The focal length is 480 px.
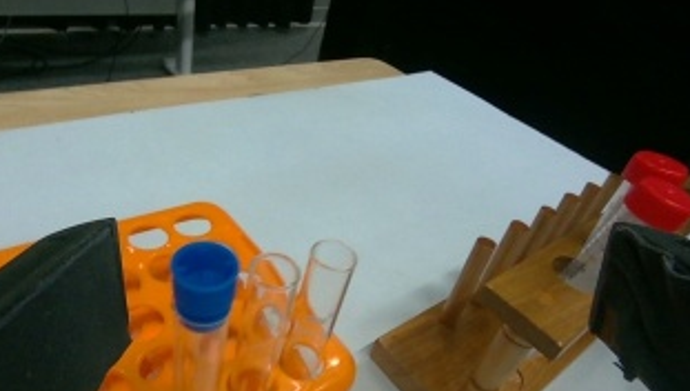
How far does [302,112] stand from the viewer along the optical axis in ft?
1.54

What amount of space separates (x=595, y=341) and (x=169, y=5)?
1802 millimetres

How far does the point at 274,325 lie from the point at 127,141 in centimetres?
27.2

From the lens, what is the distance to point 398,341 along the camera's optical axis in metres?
0.25

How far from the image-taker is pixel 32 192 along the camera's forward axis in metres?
0.29

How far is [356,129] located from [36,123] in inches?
10.85

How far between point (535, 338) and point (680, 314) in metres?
0.12

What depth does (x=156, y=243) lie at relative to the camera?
27.9 cm

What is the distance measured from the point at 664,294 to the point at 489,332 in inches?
8.19

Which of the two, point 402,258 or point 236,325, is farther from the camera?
point 402,258

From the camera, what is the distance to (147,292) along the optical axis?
0.19 metres

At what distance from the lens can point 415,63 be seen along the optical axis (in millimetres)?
1344

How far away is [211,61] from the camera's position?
82.26 inches

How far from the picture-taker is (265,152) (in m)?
0.39

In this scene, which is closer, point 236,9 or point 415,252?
point 415,252

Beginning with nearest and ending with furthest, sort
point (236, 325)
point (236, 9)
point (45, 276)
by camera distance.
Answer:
1. point (45, 276)
2. point (236, 325)
3. point (236, 9)

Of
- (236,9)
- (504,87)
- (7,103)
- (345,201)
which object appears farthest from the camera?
(236,9)

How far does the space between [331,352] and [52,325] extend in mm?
139

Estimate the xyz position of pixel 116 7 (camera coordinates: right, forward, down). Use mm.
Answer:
(-777, 1614, -636)

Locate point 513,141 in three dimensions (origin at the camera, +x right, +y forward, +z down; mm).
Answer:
(180, 534, -58)

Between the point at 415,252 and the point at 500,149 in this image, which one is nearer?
the point at 415,252

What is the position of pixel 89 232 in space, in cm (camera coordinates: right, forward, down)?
(-4.1, 7.4, 0.6)

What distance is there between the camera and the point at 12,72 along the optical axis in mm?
1596
